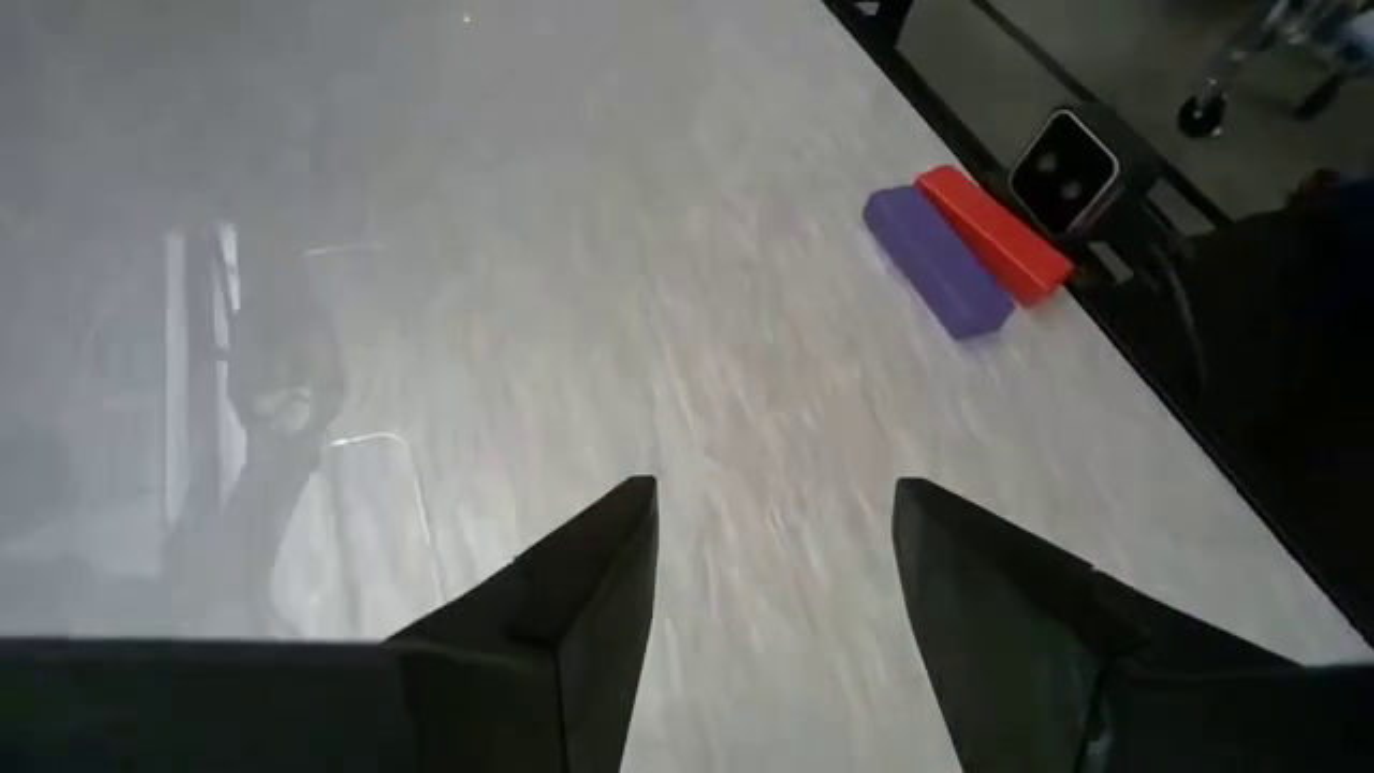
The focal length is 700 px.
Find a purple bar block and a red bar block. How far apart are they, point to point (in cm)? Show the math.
Purple bar block: pixel (947, 275), depth ≈ 27.8 cm
Red bar block: pixel (1027, 267), depth ≈ 28.7 cm
Gap in the image plane ≈ 3.7 cm
Depth gap = 28.7 − 27.8 = 0.9 cm
Total distance = √(gap in the image plane² + depth gap²) = √(3.7² + 0.9²) = 3.8 cm
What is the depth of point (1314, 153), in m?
1.973
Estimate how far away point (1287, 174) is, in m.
1.891
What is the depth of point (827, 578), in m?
0.214
